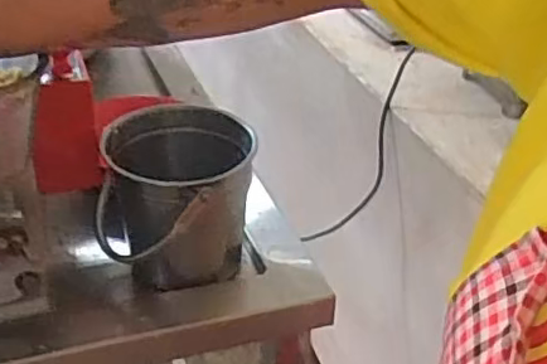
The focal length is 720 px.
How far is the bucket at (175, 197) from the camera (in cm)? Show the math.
Opposite edges: (175, 103), (175, 289)
Real span: about 17.2 cm
Apparent span = 289 - 103 = 186 px
Depth = focal length * real span / apparent span = 720 * 17.2 / 186 = 66.6 cm
